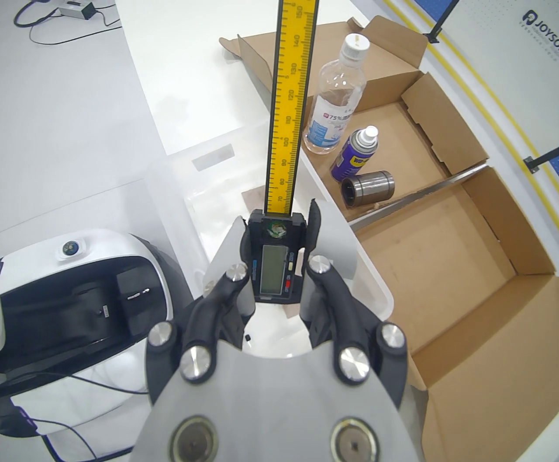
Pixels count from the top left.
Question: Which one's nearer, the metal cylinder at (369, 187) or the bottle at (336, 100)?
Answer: Should be the bottle.

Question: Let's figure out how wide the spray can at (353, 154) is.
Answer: 1.7 in or so.

